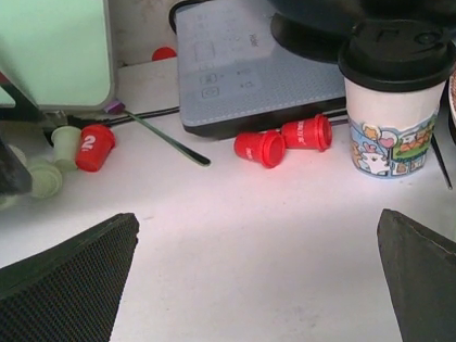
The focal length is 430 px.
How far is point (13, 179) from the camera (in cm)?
26.9
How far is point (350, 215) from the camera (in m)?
0.362
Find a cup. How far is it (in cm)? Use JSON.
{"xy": [395, 62], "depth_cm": 29.9}
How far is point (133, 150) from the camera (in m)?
0.463
